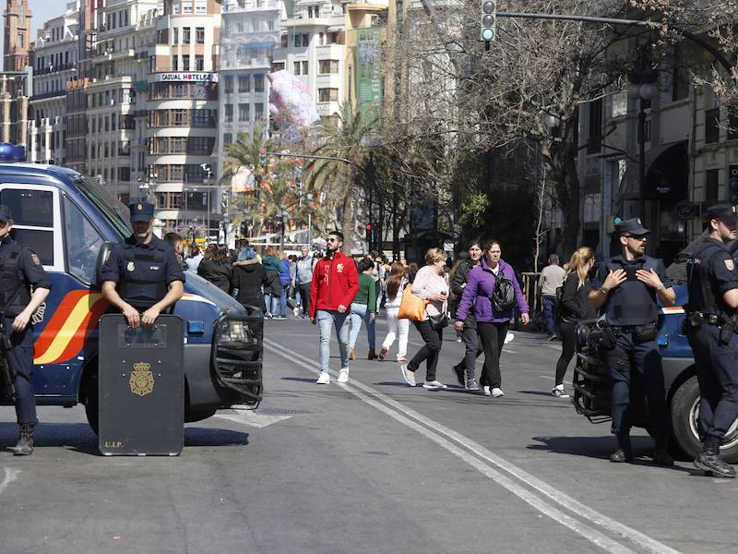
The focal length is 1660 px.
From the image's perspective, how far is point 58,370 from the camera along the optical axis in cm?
1205

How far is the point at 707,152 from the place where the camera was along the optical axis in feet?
139

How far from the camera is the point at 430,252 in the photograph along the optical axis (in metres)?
20.5

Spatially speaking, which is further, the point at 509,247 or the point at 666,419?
the point at 509,247

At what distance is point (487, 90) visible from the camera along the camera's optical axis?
3986 cm

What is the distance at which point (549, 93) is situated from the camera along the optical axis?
40.1 m

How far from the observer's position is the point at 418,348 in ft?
91.4

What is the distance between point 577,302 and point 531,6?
2233 cm

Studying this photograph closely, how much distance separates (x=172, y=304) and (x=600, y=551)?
14.9ft

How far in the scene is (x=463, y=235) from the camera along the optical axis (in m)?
56.3

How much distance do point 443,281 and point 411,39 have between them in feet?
89.0

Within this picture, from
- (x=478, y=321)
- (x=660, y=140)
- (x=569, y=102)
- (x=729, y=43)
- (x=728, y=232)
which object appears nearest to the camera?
(x=728, y=232)

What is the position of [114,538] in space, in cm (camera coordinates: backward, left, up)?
(-838, 129, -132)

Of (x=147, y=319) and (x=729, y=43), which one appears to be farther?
(x=729, y=43)

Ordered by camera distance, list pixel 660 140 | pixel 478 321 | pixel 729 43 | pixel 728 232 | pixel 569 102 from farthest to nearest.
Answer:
1. pixel 660 140
2. pixel 569 102
3. pixel 729 43
4. pixel 478 321
5. pixel 728 232

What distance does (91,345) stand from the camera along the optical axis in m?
12.0

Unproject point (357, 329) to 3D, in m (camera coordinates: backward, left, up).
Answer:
(-21.56, 0.15, -0.68)

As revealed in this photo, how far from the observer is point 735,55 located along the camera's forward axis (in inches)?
1256

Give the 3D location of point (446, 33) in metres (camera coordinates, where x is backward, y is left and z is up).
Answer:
(-42.90, -2.00, 6.30)

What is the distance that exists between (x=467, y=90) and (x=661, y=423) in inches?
1210

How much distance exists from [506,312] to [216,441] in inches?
228

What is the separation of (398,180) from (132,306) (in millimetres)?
55969

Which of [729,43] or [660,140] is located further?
[660,140]
